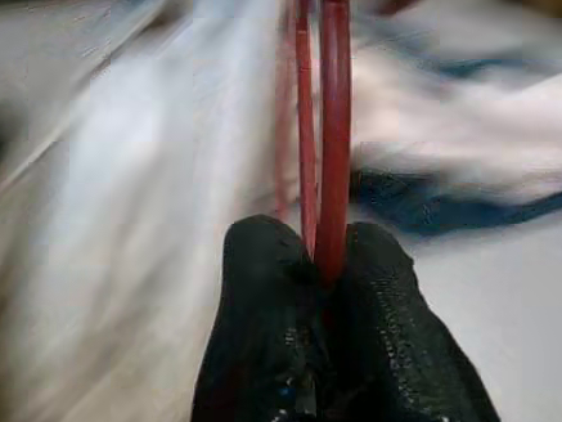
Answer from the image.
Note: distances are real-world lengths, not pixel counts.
[request] Please determine how far apart pixel (355, 259) and pixel (554, 229) are. Tell me briefly.
[reply] The 3D distance between pixel (355, 259) and pixel (554, 229) comes to 40.7 centimeters.
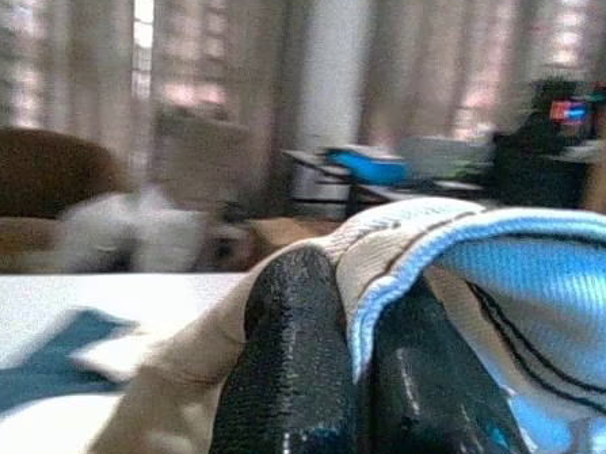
[request] Please determine how far apart pixel (593, 450) and pixel (376, 267) are. Tell me briefly.
[reply] The 3D distance between pixel (593, 450) and pixel (376, 267) comes to 5.9 centimeters.
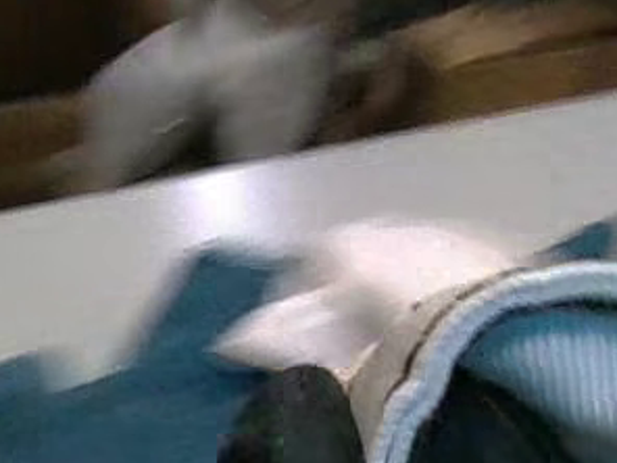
[request] Please determine how far apart pixel (547, 318) and pixel (572, 278) are. Tell me briefly.
[reply] The 3D distance between pixel (547, 318) and pixel (572, 278) comes to 0.4 centimeters.
